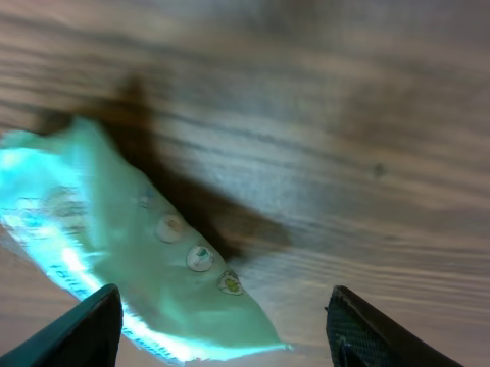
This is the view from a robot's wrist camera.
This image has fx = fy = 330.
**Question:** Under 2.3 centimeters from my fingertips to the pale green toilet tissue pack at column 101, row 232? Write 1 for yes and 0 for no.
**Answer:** 0

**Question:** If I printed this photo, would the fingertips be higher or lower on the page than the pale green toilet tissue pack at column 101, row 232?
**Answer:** lower

